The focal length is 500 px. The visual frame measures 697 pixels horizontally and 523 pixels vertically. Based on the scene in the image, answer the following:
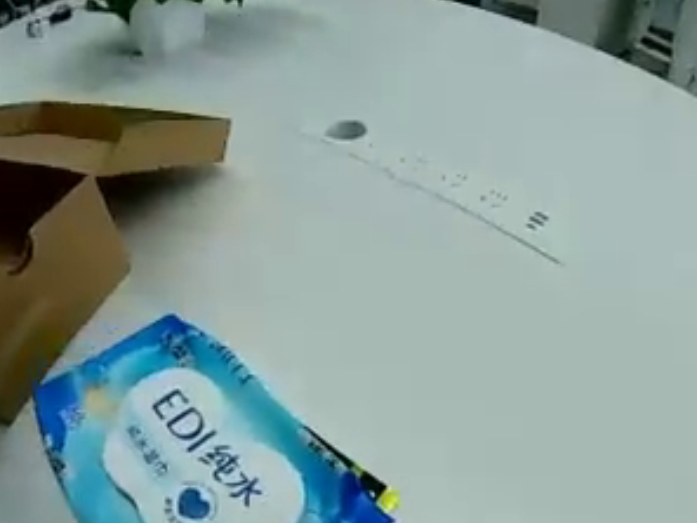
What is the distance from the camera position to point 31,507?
0.223 m

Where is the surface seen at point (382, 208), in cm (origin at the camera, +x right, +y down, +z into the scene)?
(2.7, -4.3, 40.2)

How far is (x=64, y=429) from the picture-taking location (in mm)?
213

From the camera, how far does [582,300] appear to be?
33.0 centimetres

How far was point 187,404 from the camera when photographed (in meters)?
0.231

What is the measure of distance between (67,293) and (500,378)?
287 mm

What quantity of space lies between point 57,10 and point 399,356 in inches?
55.23

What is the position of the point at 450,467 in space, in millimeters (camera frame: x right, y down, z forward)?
(55, 109, 245)

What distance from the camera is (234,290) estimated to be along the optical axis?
1.116 ft

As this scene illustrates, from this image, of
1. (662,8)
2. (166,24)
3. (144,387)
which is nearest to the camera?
(144,387)

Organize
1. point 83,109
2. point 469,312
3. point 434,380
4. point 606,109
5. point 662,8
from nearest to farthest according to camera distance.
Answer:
1. point 434,380
2. point 469,312
3. point 83,109
4. point 606,109
5. point 662,8

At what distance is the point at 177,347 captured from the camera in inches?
10.07

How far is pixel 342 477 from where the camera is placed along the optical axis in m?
0.204

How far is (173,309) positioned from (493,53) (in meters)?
0.603

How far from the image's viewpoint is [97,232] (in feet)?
1.027

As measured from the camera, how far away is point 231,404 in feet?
0.763

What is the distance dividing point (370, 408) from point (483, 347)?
8.4cm

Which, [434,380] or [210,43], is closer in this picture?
[434,380]

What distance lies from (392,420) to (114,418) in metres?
0.151

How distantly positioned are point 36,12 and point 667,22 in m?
2.832

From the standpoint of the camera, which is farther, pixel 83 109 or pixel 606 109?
pixel 606 109

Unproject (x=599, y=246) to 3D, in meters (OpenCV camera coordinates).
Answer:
(0.205, -0.019, 0.373)

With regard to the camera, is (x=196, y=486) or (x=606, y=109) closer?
(x=196, y=486)
